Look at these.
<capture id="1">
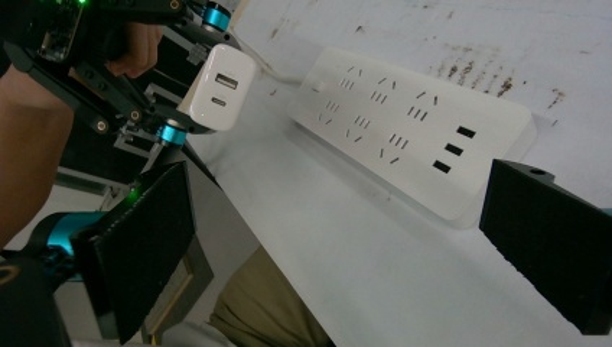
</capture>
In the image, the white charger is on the left.
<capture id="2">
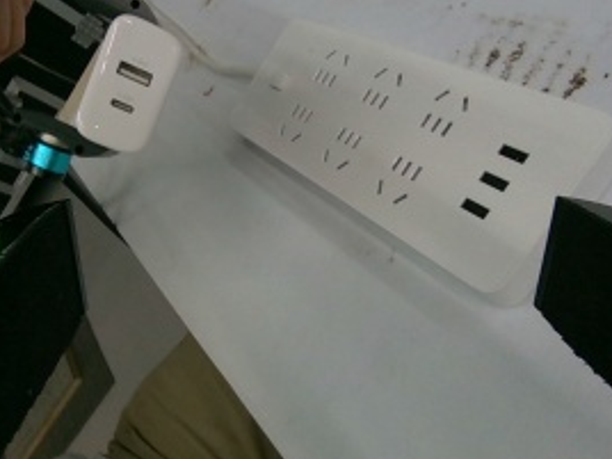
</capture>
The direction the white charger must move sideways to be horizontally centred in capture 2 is right.
